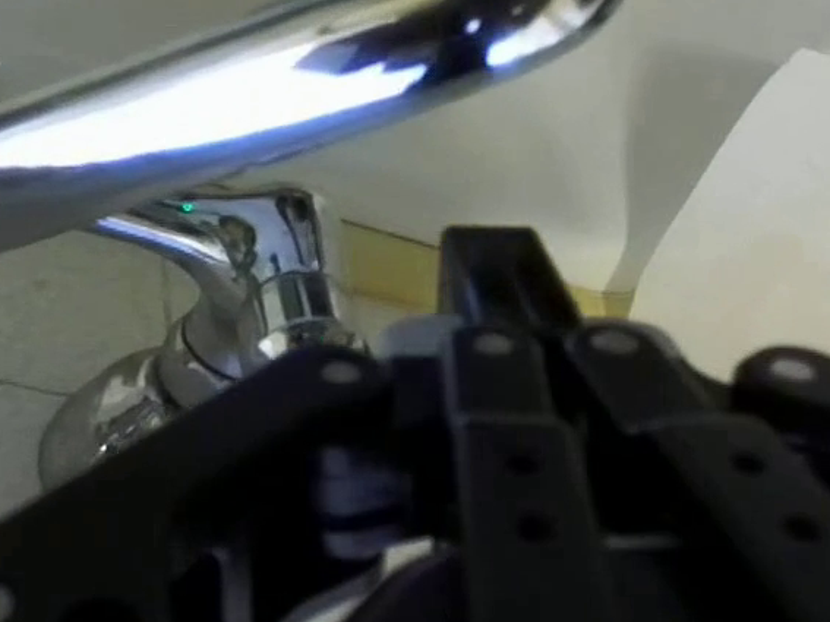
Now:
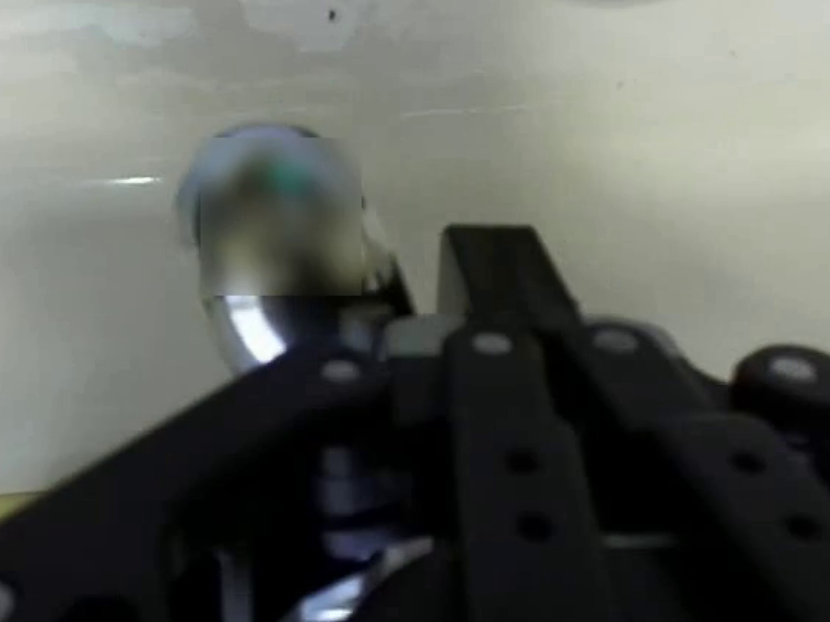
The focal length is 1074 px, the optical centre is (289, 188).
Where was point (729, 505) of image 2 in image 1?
on the gripper
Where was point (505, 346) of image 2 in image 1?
on the gripper
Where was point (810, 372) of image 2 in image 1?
on the gripper
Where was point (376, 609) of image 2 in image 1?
on the gripper
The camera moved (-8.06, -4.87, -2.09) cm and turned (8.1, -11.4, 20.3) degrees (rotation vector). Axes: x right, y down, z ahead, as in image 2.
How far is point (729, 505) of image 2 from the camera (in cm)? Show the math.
In image 1: it moves with the camera, so can't triangulate
Estimated depth ≈ 9.1 cm
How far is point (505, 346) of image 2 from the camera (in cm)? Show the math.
In image 1: it moves with the camera, so can't triangulate
Estimated depth ≈ 12.6 cm
